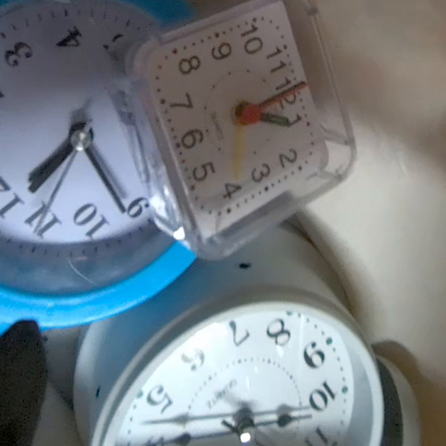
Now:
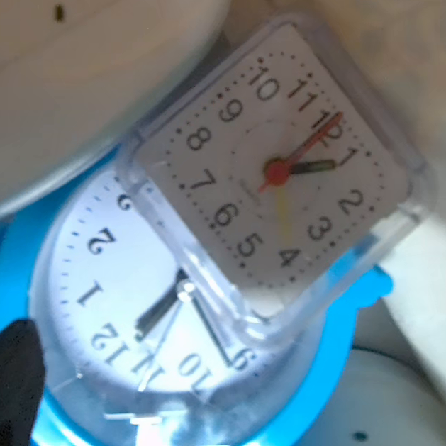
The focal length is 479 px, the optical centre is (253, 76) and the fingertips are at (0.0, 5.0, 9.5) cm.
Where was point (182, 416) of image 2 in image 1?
[78, 262]
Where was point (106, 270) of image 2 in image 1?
out of view
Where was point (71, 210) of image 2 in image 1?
out of view
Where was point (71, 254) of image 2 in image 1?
out of view
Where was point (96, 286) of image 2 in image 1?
out of view
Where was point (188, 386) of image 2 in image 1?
[84, 234]
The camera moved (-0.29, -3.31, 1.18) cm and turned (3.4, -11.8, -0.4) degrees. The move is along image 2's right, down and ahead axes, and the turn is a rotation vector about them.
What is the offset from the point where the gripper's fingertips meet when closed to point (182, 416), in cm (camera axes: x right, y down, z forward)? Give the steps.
Match in image 1: (78, 262)
Lens distortion: small
With the camera's turn undone = (78, 262) rotated by (-3.4, 11.8, 0.4) degrees = (179, 284)
Parallax in y = 284 − 416 = -132 px
Pixels from centre = 284 − 76 = 208 px
Depth = (focal length × move down − pixels from centre × move ahead) / parallax = (479 × (-3.31) − 208 × 1.18) / (-132) = (-1585.49 − 245.44) / (-132) = -1830.93 / (-132) = 13.9 cm
Right of the camera ≈ -2.1 cm
Down from the camera ≈ 9.3 cm
Offset = (right, down, depth) − fingertips = (-2.1, 9.3, 13.9) − (0.0, 5.0, 9.5) = (-2.1, 4.3, 4.4) cm
Would closing now pinch that exact spot? no
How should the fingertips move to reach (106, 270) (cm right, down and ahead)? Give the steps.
Match in image 1: out of view, so can't triangulate
Depth ≈ 14.8 cm
Right of the camera ≈ -4.6 cm
Down from the camera ≈ 5.6 cm
Offset = (right, down, depth) − fingertips = (-4.6, 5.6, 14.8) − (0.0, 5.0, 9.5) = (-4.6, 0.6, 5.3) cm
Would closing now pinch that exact spot? no
